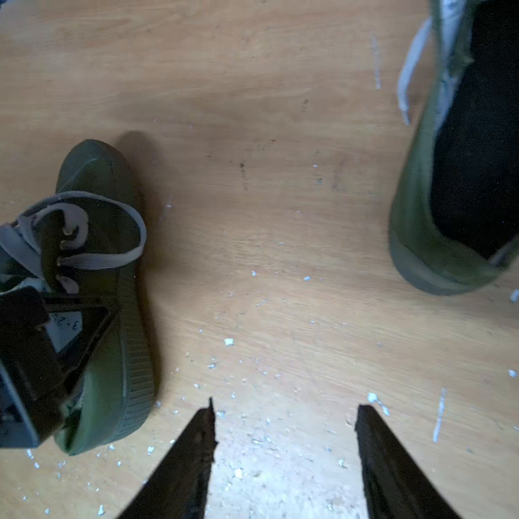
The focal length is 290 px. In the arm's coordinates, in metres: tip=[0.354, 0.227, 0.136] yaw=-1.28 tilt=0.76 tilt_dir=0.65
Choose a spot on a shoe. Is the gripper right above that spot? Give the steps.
Shoe: at (95, 200)
Going straight down, the gripper lands at: (331, 375)
Gap right in the image ≈ -0.192 m
Gap up in the image ≈ 0.130 m
Image right, in the arm's axes = (cos(yaw), sin(yaw)) = (cos(-1.28), sin(-1.28)) = (0.287, -0.958)
Image up, in the arm's axes = (-sin(yaw), cos(yaw)) = (0.958, 0.287)
Move = gap right * image right + gap up * image up = -0.192 * (0.287, -0.958) + 0.130 * (0.958, 0.287) = (0.069, 0.221) m
New position = tip + move = (0.354, 0.227) + (0.069, 0.221) = (0.423, 0.448) m
Distance to move = sqrt(0.069^2 + 0.221^2) = 0.232 m
Lined up (within 0.02 m)? 0.232 >= 0.02, so no
